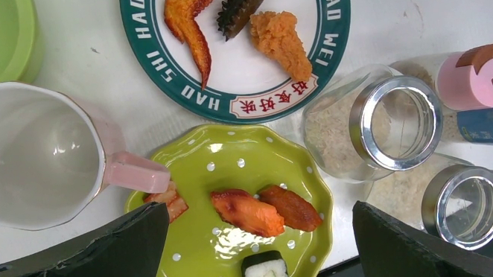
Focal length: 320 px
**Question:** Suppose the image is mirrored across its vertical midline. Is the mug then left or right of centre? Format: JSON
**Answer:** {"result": "right"}

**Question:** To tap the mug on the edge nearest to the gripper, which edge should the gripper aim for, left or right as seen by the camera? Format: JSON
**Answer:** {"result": "right"}

